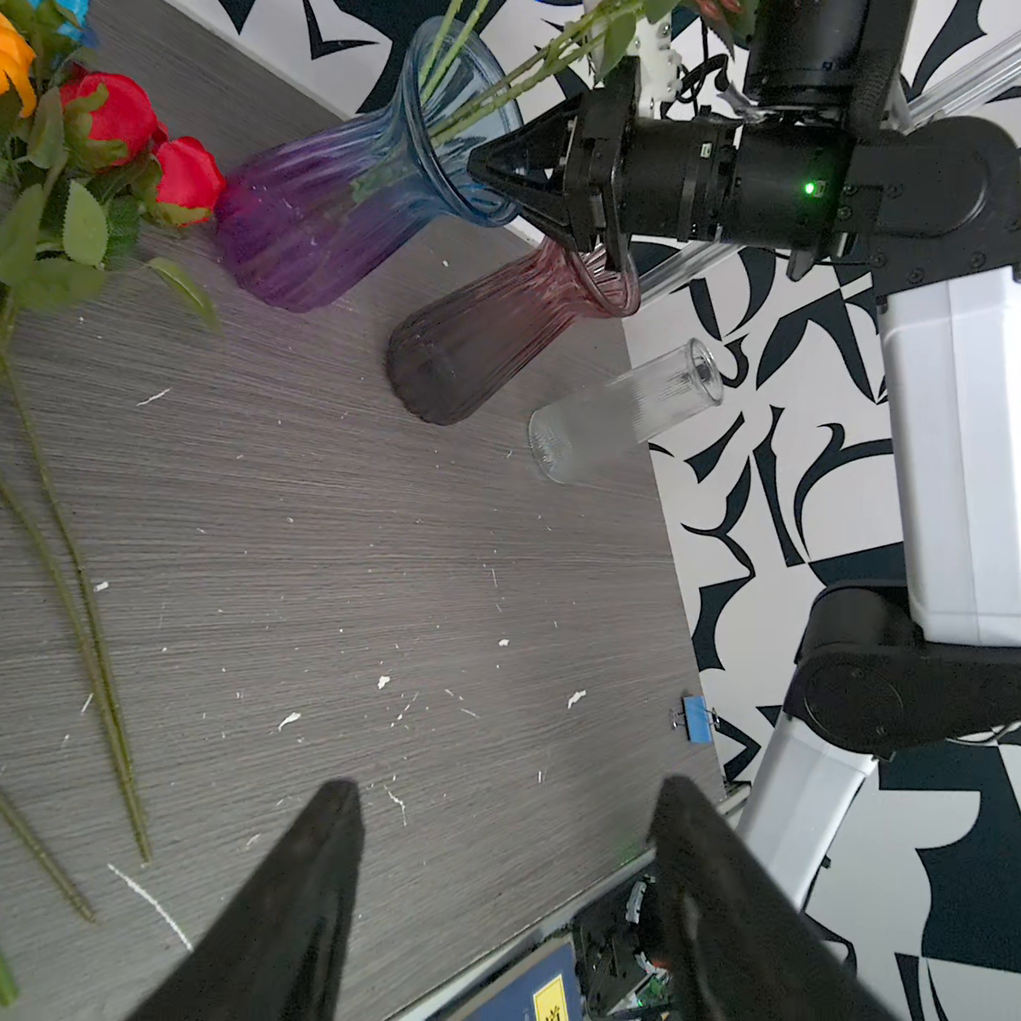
Working up from the photo's lower edge, would the vase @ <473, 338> be met sooner than the red rose @ <116, 129>? -> yes
If you crop this photo from the top edge downward, is the vase the last of the two to be cut away, compared with the red rose @ <116, 129>? -> yes
To guide a person at the camera from the red rose @ <116, 129> to the vase, do I say go right or left? -> right
After rotating the frame by 180°, which direction from the red rose @ <116, 129>, left or right, would you look to find the vase? -> left
